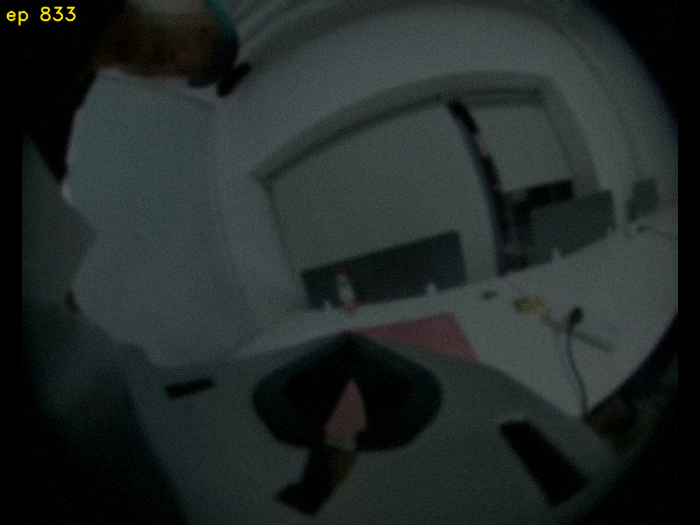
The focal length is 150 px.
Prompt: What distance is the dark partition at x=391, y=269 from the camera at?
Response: 26.8 in

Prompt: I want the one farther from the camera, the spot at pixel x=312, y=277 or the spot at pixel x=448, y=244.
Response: the spot at pixel x=312, y=277

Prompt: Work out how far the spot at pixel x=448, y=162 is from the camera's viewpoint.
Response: 26.0 in

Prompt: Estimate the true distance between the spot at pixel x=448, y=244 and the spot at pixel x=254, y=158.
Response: 52.1 in

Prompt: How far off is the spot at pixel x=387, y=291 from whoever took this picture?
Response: 28.0 in

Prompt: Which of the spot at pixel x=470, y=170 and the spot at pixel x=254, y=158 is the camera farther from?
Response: the spot at pixel x=254, y=158

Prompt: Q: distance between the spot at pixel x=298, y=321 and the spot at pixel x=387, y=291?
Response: 20.7 in

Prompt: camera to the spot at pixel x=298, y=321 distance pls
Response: 32.1 in

